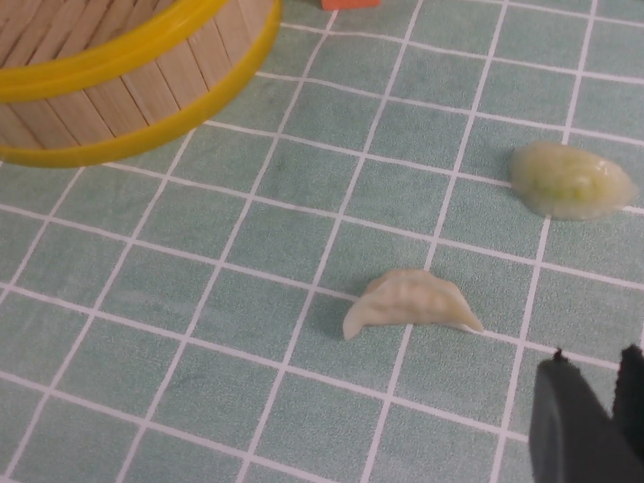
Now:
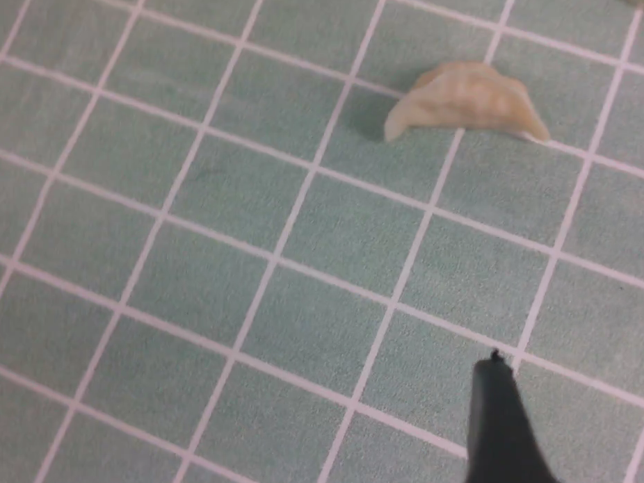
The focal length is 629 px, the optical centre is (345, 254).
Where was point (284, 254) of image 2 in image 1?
[257, 452]
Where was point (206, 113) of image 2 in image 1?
[189, 326]
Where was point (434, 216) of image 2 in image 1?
[392, 405]
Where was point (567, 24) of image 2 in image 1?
[489, 234]
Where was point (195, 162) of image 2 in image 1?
[177, 370]
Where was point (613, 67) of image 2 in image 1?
[531, 266]
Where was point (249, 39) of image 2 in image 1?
[226, 260]
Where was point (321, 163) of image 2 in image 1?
[290, 363]
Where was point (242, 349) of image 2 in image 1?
out of view
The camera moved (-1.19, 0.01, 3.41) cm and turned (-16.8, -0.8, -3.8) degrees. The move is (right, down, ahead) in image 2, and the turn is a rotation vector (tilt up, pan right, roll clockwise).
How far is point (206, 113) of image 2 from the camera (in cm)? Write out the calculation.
In image 1: (189, 326)
Lens distortion: small
Without the rotation = (189, 326) rotated by (16.8, 0.8, 3.8) degrees = (198, 130)
Shift in y = 130 - 113 = 17 px
Pixels from centre = 130 - 254 = -124 px
Depth = (focal length * move down - pixels from centre * move ahead) / shift = (629 * 0.01 - (-124) * 3.41) / 17 = (6.29 - (-422.84)) / 17 = 429.13 / 17 = 25.2 cm
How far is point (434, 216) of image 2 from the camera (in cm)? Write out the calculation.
In image 1: (392, 405)
Lens distortion: small
Without the rotation = (392, 405) rotated by (16.8, 0.8, 3.8) degrees = (396, 221)
Shift in x = 396 - 434 = -38 px
Pixels from centre = 396 - 345 = 51 px
Depth = (focal length * move right - pixels from centre * move ahead) / shift = (629 * (-1.19) - 51 * 3.41) / (-38) = (-748.51 - 173.91) / (-38) = -922.42 / (-38) = 24.3 cm
